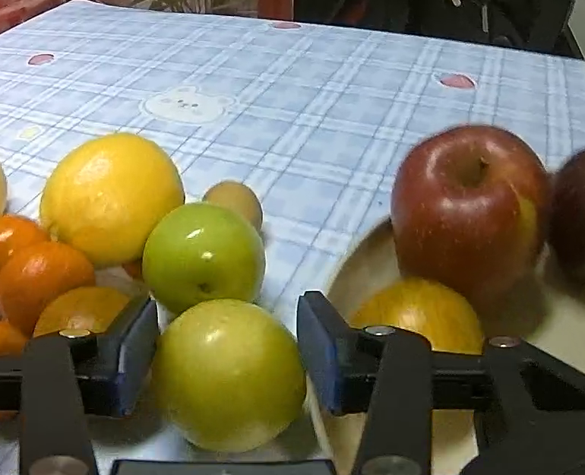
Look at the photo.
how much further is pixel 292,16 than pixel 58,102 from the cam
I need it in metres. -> Around 0.850 meters.
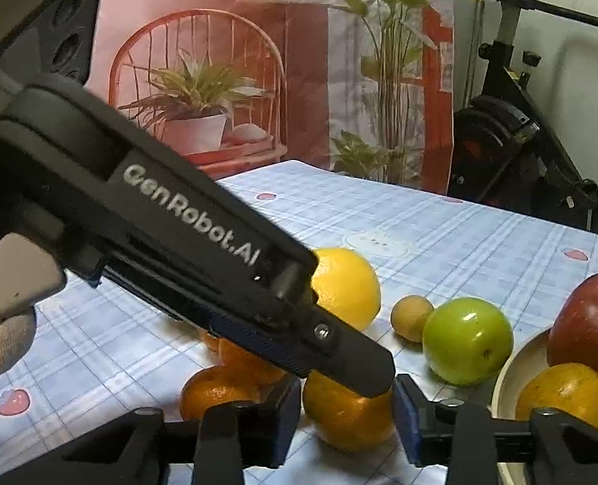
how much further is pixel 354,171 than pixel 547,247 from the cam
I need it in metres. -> Around 0.757 meters.
